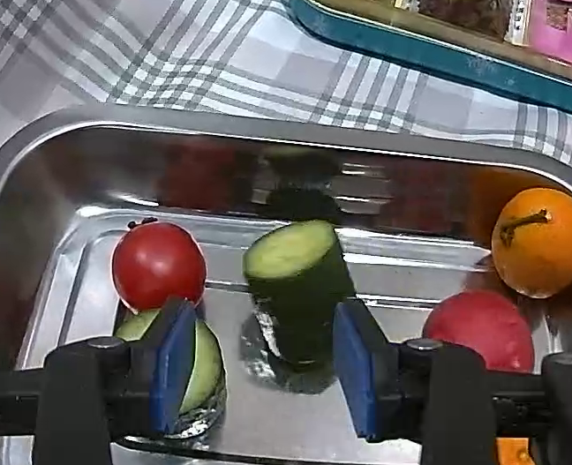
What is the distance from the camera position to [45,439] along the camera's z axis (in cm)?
7.4

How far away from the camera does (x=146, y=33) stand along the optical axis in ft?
1.061

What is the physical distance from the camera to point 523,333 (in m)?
0.211

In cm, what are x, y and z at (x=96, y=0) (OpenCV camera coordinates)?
(-9.3, -11.3, 29.9)

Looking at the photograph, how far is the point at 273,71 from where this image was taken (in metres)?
0.328

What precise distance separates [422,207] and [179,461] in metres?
0.139

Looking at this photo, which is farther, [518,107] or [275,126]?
[518,107]

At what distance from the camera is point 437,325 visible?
217 mm

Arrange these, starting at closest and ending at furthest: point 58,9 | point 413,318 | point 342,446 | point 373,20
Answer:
point 342,446 → point 413,318 → point 58,9 → point 373,20

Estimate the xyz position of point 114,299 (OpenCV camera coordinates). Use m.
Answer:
(-0.064, 0.026, 0.242)

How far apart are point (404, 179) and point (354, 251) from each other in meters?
0.036

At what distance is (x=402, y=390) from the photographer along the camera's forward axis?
0.103 m

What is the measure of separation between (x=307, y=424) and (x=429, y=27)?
0.208 m

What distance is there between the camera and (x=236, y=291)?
0.252 meters

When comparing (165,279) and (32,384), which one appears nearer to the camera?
(32,384)

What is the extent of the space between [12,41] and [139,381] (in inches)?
8.97

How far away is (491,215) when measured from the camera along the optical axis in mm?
268

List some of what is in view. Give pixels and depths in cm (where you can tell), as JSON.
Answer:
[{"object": "tomato", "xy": [159, 262], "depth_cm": 22.4}, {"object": "cucumber slice", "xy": [206, 366]}, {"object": "cucumber chunk", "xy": [298, 291]}]
